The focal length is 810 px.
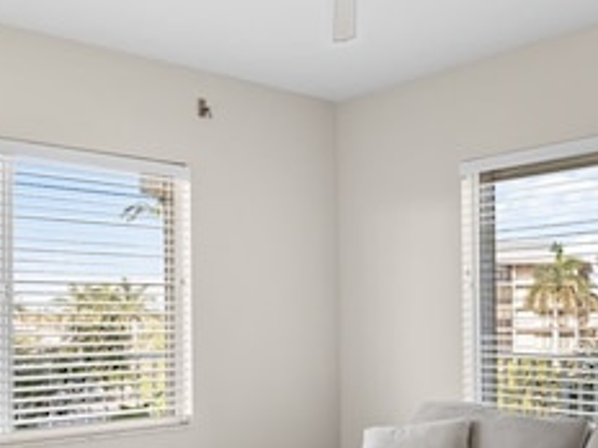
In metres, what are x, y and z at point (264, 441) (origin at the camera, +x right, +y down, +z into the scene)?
(-0.18, 1.16, 4.25)

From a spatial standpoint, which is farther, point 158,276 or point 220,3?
point 158,276

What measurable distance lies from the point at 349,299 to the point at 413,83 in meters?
1.22

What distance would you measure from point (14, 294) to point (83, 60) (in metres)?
1.09

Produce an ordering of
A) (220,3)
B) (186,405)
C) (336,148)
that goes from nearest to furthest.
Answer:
(220,3)
(186,405)
(336,148)

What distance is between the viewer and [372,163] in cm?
451

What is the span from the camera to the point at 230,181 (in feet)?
14.0

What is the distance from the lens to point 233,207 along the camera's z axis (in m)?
4.27

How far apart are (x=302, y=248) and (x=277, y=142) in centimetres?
58

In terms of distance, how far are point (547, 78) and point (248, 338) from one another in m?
1.95

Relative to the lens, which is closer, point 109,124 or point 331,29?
point 331,29

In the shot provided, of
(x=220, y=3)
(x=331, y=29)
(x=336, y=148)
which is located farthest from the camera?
(x=336, y=148)

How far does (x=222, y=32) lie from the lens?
365cm

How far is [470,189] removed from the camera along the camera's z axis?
3990 millimetres

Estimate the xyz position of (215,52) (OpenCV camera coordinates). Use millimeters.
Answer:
(-371, -773, 3933)

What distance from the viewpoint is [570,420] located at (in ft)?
10.1

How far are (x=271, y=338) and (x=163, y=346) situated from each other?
2.02ft

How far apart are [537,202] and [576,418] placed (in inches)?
39.8

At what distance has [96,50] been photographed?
12.8 ft

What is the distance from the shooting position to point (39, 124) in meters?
3.71

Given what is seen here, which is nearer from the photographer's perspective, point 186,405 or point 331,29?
point 331,29

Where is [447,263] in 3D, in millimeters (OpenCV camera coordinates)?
(750, 207, 4038)

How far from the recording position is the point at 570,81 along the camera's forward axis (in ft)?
11.6
